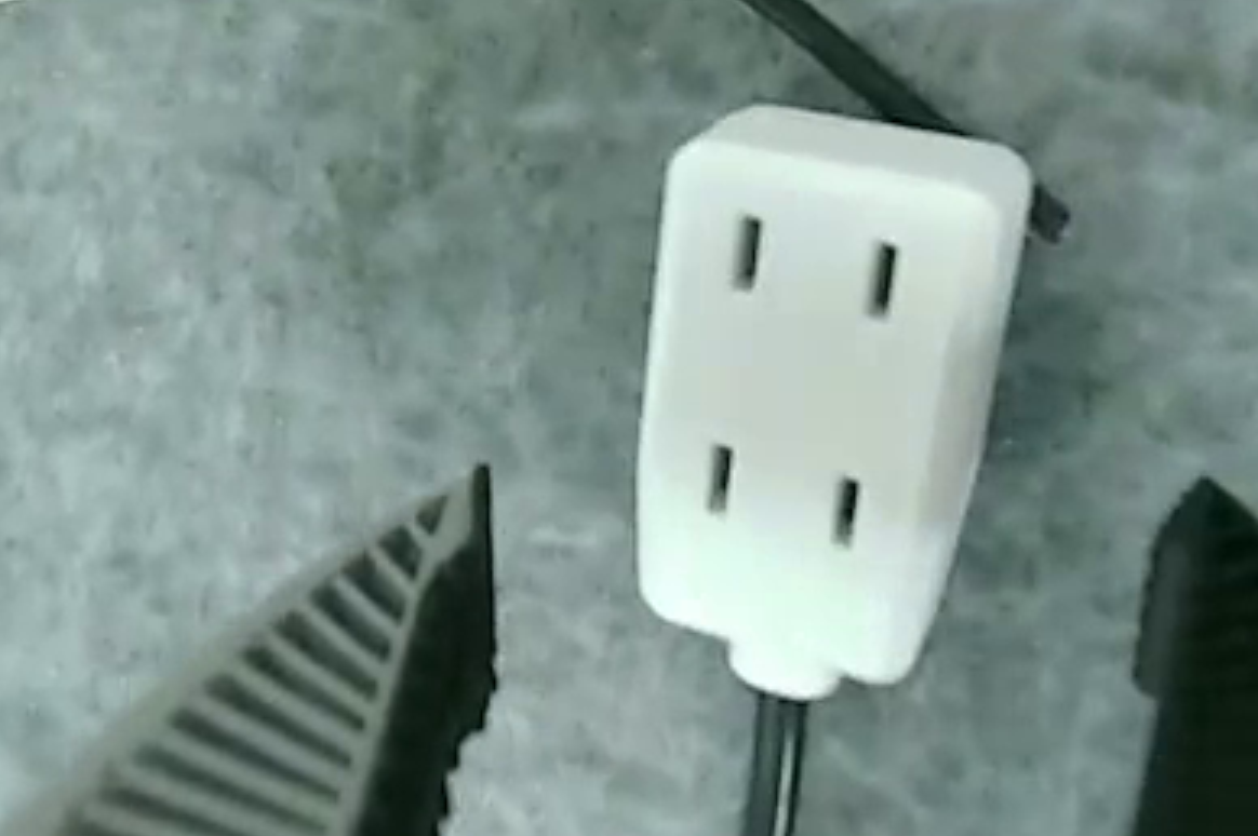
(1) Could you tell me the width of the four-slot socket block (centimetres)?
Solution: 3.1
(2) From end to end, how long is the four-slot socket block (centimetres)?
Solution: 5.4
(3) Compute the depth of the four-slot socket block in camera coordinates. Measure in centimetres.
Solution: 13.2
